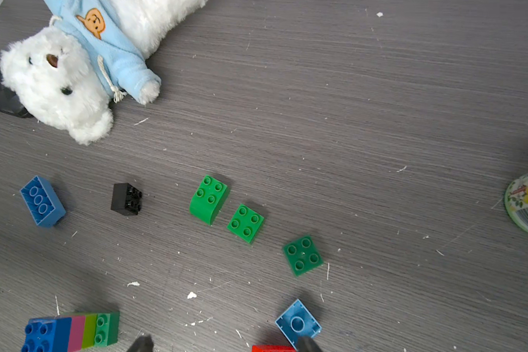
[request] If a scanner read this picture from top to bottom, which of the blue brick at <38, 193> or the blue square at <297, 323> would get scanned last?
[reply] The blue square.
[request] Suppose someone at the camera is told the blue square is leftward of the blue brick at <38, 193>. Were they told the truth?
[reply] No.
[request] Is it true or false that the blue brick at <38, 193> lies on the side of the blue square opposite the left?
[reply] False.
